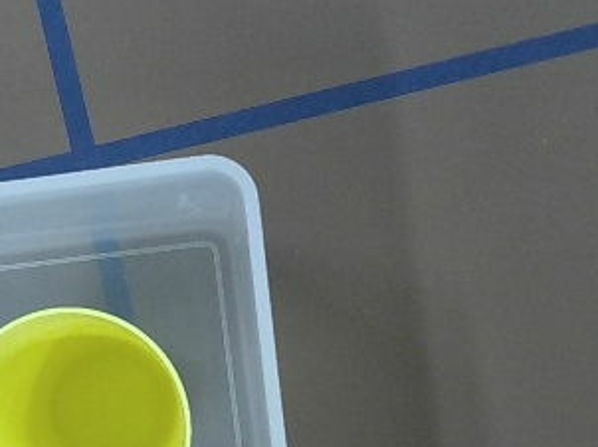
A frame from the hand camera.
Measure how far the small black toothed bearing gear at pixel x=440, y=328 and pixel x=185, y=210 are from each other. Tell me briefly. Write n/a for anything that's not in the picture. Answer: n/a
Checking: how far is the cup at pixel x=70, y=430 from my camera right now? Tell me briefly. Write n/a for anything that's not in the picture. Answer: The depth is 14.0 in.
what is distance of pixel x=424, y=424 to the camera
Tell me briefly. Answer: Around 14.5 in.
